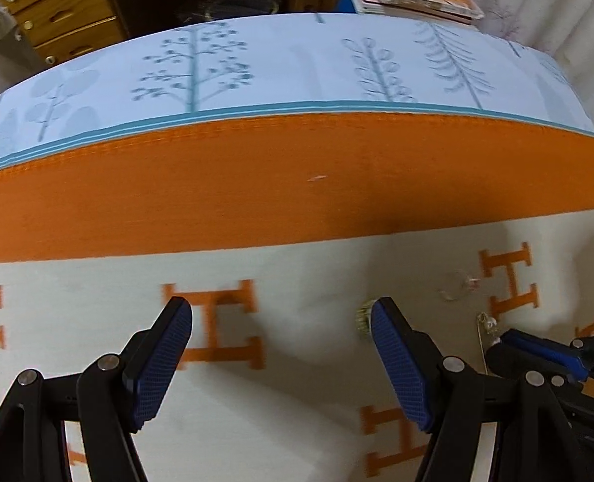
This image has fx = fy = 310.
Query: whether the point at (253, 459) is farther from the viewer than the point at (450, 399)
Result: yes
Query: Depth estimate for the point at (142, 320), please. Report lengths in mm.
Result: 135
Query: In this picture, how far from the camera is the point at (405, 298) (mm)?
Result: 146
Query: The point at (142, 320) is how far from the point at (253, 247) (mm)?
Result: 68
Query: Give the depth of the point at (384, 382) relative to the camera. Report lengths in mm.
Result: 135
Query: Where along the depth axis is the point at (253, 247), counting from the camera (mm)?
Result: 148
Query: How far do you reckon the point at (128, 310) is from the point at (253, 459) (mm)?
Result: 98
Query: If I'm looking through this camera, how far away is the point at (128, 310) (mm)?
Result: 135
